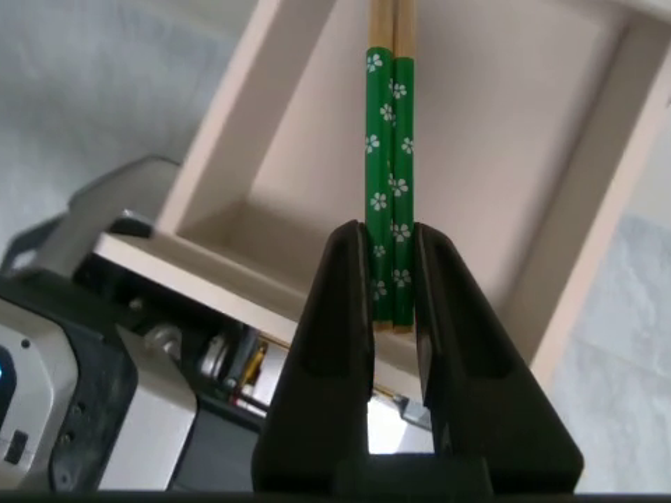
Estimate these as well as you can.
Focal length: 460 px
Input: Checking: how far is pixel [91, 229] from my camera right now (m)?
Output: Pixel [91, 229] sits about 0.70 m away.
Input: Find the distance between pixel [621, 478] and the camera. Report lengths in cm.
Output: Looks like 86 cm.
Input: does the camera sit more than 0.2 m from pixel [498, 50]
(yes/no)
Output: yes
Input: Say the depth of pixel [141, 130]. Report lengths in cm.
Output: 96 cm.
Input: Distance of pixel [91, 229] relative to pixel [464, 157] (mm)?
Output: 548 mm or so.
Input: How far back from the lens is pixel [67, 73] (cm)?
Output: Roughly 98 cm.
